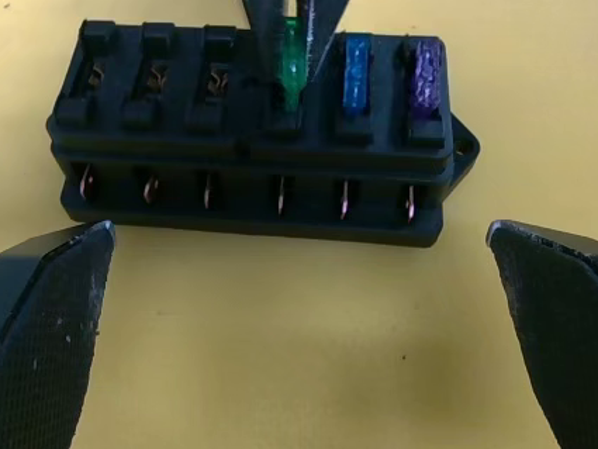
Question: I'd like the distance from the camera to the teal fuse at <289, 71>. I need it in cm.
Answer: 11.3 cm

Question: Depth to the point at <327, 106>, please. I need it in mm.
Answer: 121 mm

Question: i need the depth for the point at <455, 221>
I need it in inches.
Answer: 5.5 in

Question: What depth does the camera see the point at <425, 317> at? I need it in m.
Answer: 0.127 m

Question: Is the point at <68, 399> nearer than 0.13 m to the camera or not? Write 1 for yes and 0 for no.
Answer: 1

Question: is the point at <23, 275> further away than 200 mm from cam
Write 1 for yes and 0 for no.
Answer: 0

